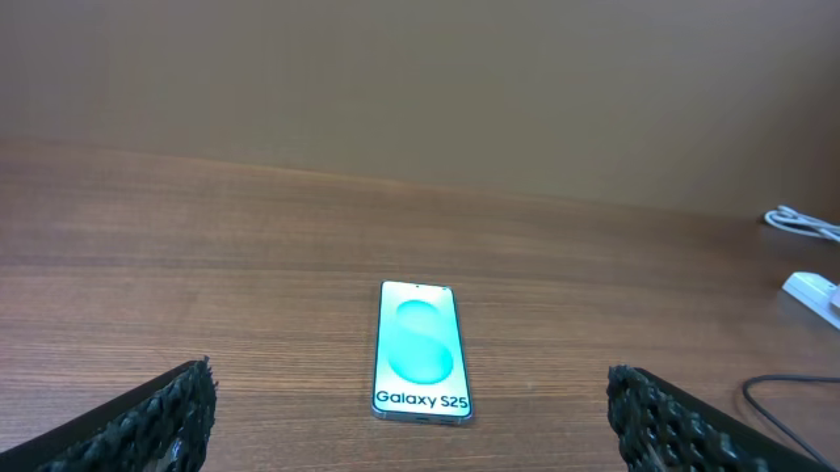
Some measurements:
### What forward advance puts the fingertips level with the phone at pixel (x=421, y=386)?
15.8 cm.

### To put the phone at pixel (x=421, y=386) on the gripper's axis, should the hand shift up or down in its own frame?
Down.

